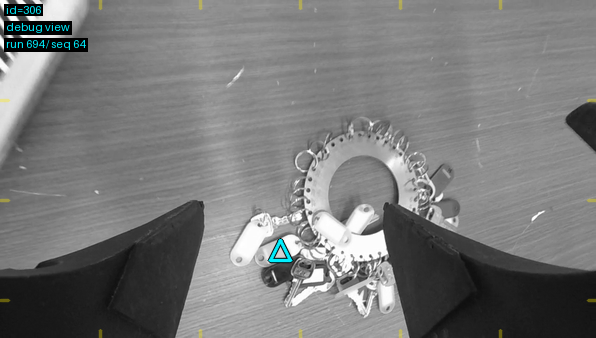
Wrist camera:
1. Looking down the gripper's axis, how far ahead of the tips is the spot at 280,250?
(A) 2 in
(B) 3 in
(A) 2 in
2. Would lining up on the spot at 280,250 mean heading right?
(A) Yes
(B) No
(B) No
